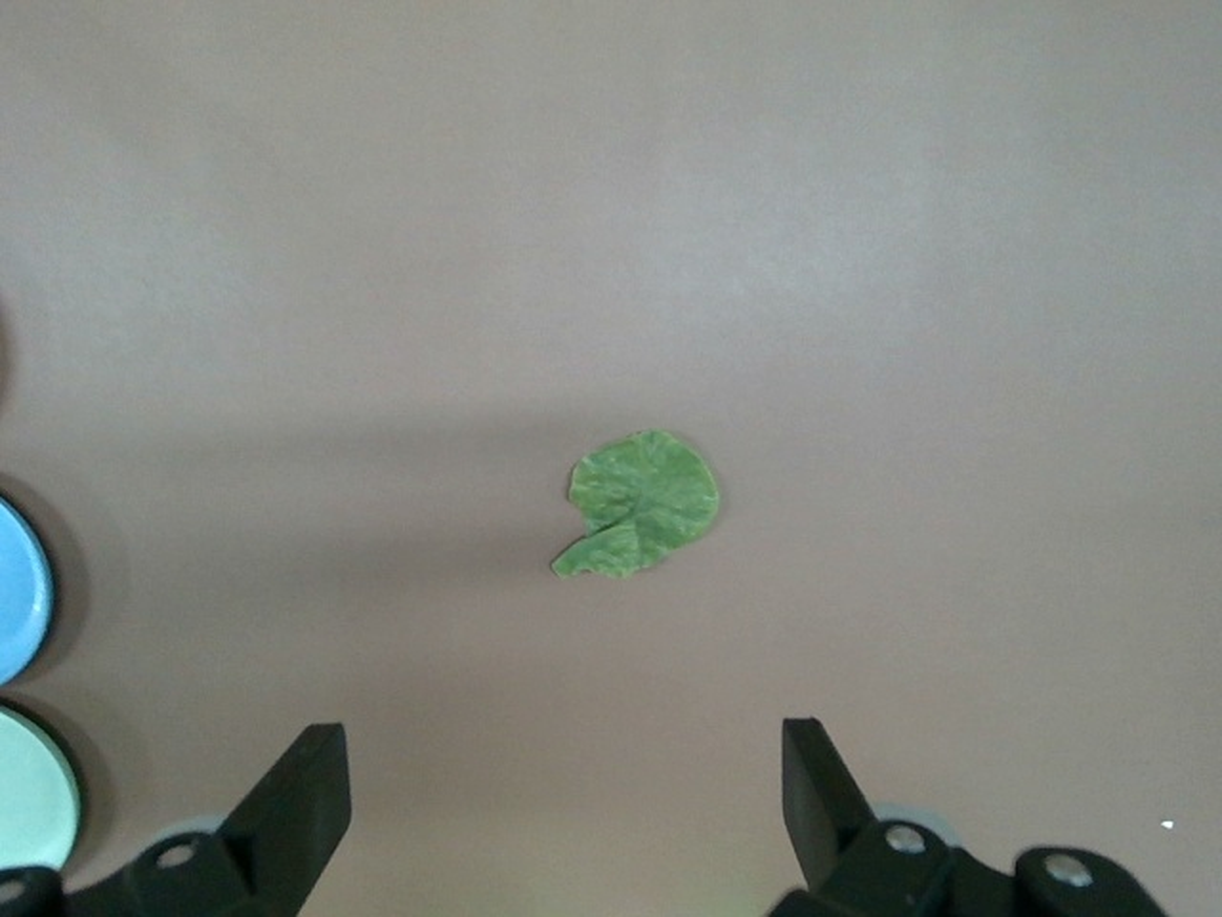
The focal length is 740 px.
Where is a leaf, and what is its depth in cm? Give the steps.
Position in the image: (646, 497)
Endpoints: (599, 449), (651, 564)
Apparent span = sqrt((651 - 599)^2 + (564 - 449)^2) = 126 px
Real span ≈ 10.2 cm
Depth = focal length * real span / apparent span = 740 * 10.2 / 126 = 59.9 cm
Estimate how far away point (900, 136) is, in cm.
53.5
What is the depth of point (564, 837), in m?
0.648
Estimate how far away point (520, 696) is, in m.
0.624
